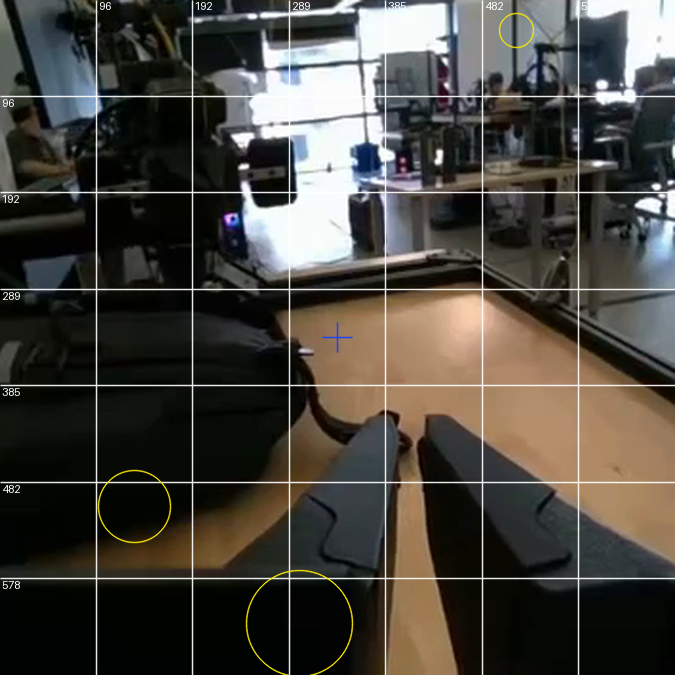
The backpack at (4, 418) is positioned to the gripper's left.
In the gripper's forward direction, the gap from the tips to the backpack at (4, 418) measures 199 mm.
